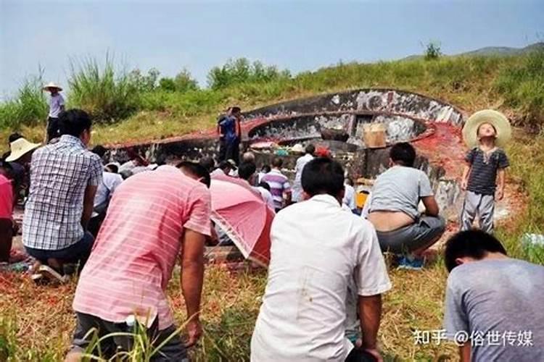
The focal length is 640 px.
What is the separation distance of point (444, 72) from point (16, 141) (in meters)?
14.4

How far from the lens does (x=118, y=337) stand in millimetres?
2836

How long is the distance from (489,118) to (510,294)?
13.4 feet

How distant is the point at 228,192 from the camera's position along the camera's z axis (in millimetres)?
5059

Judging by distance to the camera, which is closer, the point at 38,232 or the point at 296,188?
the point at 38,232

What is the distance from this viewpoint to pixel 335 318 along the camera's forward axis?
261 cm

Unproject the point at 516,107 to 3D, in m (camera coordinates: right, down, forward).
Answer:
(5.39, -1.62, 14.09)

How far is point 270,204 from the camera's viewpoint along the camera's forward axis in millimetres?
6625

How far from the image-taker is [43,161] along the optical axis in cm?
422

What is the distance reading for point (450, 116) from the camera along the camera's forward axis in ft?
51.7

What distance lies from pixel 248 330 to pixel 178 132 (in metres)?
13.7

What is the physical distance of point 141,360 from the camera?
8.74ft

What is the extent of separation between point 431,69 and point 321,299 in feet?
61.6

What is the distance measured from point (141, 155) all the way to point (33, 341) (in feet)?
35.5

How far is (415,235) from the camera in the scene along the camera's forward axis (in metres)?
5.51

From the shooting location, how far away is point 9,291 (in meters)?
4.71

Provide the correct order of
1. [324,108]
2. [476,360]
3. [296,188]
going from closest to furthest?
[476,360]
[296,188]
[324,108]

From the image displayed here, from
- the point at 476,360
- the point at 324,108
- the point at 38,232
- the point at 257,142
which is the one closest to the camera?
the point at 476,360

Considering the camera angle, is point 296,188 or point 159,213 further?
point 296,188

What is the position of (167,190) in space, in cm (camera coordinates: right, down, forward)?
(-48, 5, 296)

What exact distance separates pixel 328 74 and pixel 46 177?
19291mm

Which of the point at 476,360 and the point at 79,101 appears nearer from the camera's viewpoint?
the point at 476,360

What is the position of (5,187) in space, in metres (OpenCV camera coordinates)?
(-2.35, 0.05, 5.65)
